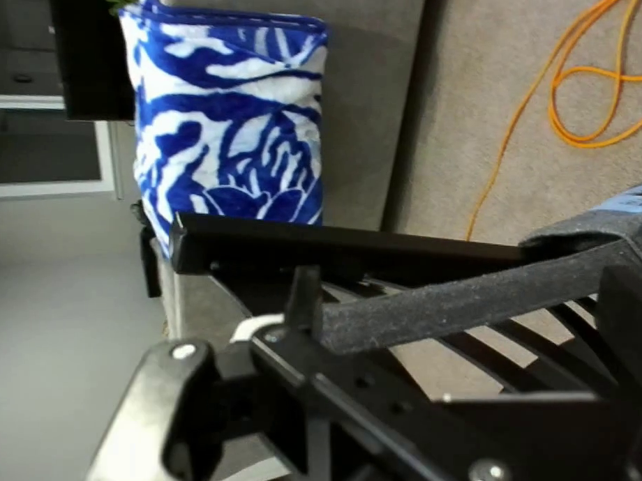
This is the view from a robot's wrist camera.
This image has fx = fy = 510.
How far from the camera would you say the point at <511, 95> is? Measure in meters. 1.242
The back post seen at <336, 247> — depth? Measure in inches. 11.4
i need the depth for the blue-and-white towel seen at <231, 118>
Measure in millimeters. 1154
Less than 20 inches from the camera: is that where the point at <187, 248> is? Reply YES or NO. YES.
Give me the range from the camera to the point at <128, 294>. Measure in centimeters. 424.0
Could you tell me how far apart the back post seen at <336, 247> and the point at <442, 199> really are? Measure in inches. 51.7
